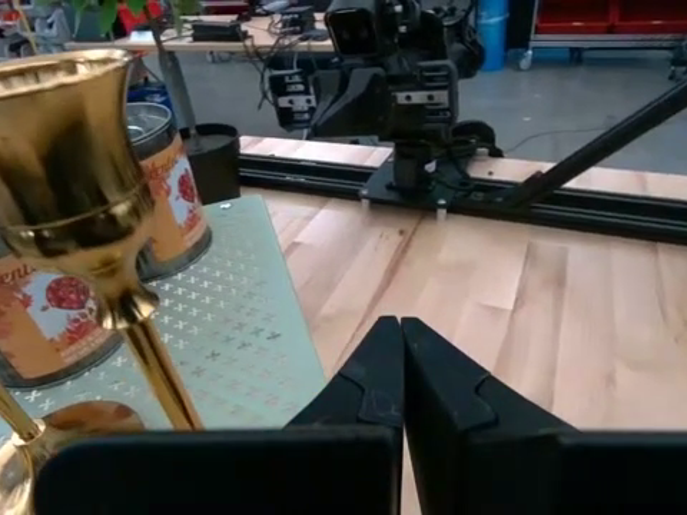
[request] Depth estimate for the spot at (223, 281), please.
[reply] Roughly 292 mm from the viewpoint.
[request] Pick the nearer of the spot at (282, 285) and the spot at (39, 414).
[reply] The spot at (39, 414) is the nearer one.
[request] For this image, determine the depth of the spot at (637, 72).
[reply] I'd estimate 3770 mm.
[request] how far the spot at (617, 183) from the spot at (591, 128)
[reply] Around 2697 mm, point to point.
[request] Distance between the spot at (245, 163) and the spot at (223, 281) please
[reply] Straight line: 529 mm.
[request] I need to know: is the spot at (591, 128) over 1200 mm from the camera? (yes/no)
[reply] Yes
[request] Quick one: depth of the spot at (245, 163)?
[reply] The camera is 785 mm from the spot at (245, 163).
[request] I need to know if the spot at (617, 183) is closer than 400 mm to the camera. (yes/no)
[reply] No
